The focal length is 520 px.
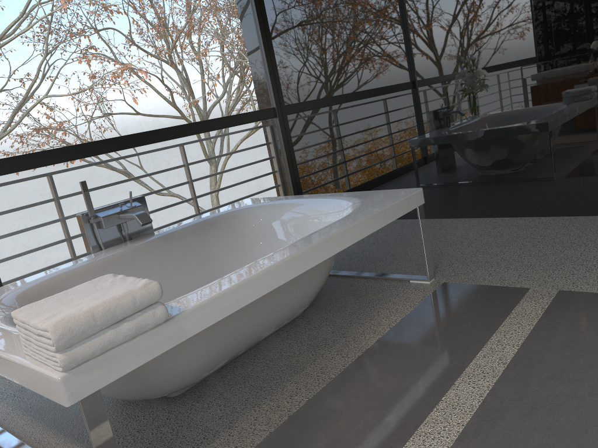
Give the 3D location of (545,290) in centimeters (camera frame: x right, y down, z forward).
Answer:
(112, 33, 236)

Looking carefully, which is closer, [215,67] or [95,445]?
[95,445]

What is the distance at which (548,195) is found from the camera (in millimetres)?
3422

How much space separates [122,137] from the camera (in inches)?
138

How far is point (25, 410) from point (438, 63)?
3211 mm

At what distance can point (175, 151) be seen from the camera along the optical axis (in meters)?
5.45

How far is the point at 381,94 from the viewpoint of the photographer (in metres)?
3.98

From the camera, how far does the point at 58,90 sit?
181 inches

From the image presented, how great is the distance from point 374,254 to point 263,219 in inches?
31.7

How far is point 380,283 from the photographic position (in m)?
2.87

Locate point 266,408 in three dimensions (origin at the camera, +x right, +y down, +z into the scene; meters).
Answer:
(-0.12, 0.69, 1.88)

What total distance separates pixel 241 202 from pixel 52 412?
1.67 m

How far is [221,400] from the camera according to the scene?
1993 millimetres

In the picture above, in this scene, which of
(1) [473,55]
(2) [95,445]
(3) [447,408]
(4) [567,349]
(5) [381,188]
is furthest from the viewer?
(5) [381,188]

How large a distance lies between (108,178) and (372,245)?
2.64 metres

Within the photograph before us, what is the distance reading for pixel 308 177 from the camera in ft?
15.4

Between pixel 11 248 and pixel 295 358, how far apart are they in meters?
3.08

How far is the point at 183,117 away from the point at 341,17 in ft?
45.1

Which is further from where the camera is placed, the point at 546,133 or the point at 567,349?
the point at 546,133

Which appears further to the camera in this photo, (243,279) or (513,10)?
(513,10)

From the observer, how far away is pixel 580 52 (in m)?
3.08

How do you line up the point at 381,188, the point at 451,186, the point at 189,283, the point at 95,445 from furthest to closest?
the point at 381,188, the point at 451,186, the point at 189,283, the point at 95,445

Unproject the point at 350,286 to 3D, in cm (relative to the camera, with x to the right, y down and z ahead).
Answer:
(29, 38, 292)
